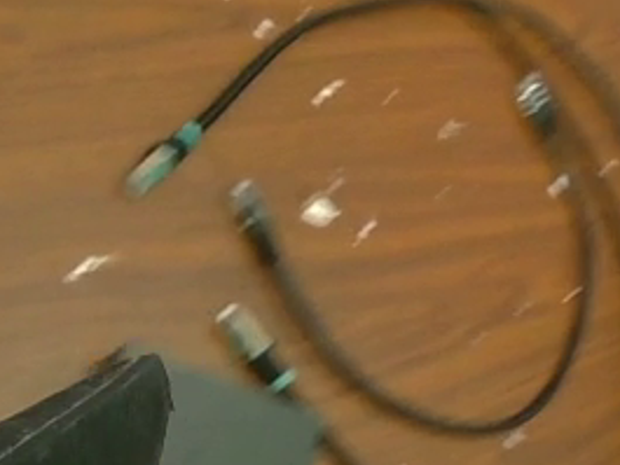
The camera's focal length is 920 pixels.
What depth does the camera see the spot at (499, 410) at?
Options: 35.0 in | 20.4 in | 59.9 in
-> 20.4 in
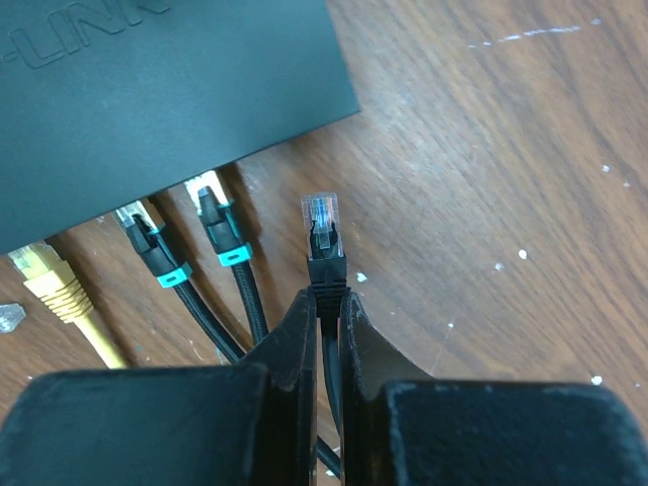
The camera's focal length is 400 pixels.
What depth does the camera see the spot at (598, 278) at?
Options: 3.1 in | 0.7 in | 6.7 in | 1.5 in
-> 6.7 in
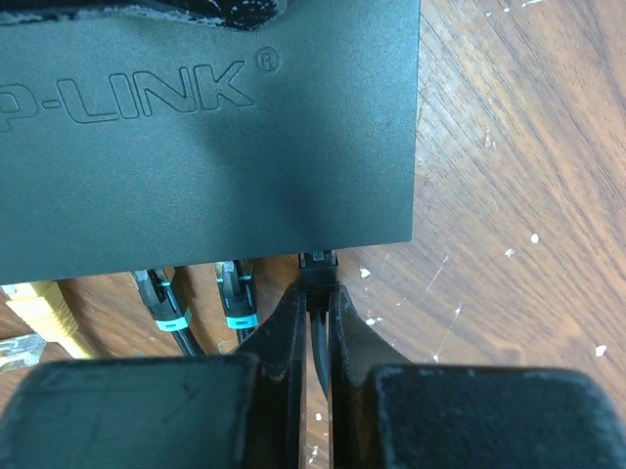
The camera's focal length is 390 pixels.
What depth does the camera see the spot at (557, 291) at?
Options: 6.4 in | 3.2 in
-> 6.4 in
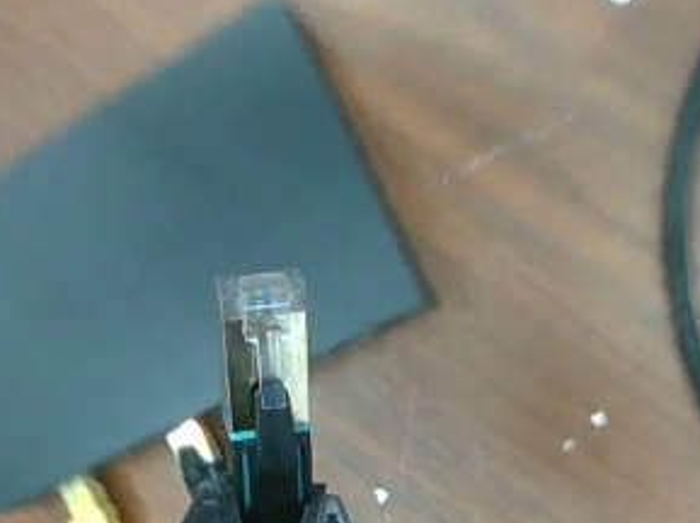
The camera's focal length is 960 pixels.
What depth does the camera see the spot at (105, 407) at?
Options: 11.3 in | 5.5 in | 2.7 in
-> 11.3 in
